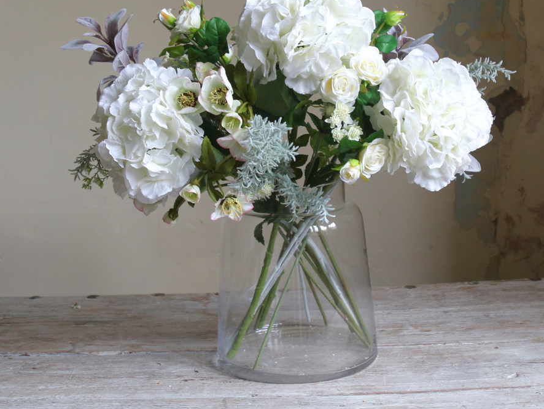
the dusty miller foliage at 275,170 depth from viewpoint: 1.086 metres
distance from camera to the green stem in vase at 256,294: 1.160 metres
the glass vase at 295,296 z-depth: 1.170 metres
